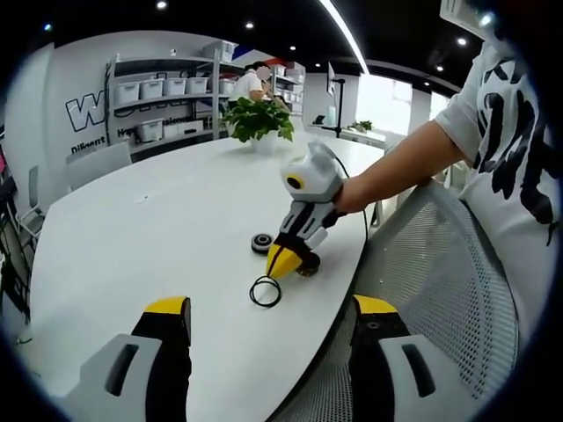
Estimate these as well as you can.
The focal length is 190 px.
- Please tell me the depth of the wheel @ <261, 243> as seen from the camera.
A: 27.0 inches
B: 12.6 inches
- B
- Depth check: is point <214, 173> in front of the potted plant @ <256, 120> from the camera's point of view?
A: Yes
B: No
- A
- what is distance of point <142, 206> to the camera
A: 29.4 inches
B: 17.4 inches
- B
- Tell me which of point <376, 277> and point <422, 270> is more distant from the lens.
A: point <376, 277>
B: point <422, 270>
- A
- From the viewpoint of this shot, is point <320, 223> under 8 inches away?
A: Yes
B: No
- B
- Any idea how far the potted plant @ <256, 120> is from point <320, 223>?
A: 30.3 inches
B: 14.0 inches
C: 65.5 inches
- A
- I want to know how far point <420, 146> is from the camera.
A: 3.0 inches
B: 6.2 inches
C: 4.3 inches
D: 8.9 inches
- D
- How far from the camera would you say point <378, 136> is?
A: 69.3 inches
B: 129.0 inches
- B
